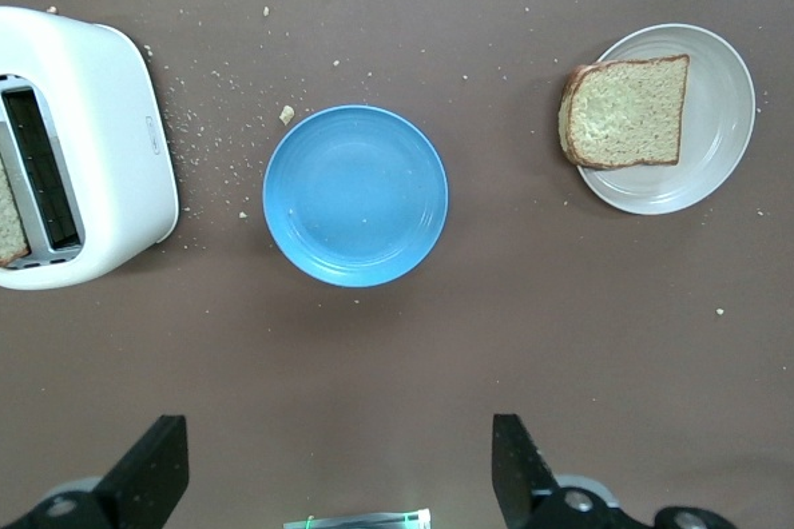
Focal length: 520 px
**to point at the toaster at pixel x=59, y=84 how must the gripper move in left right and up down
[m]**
Left 0.230 m and up 0.152 m.

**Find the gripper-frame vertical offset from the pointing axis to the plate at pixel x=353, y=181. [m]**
Up 0.080 m.

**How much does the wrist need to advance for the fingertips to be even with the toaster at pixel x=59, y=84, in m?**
0.240 m.

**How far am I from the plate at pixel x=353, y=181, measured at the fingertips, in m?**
0.422 m.

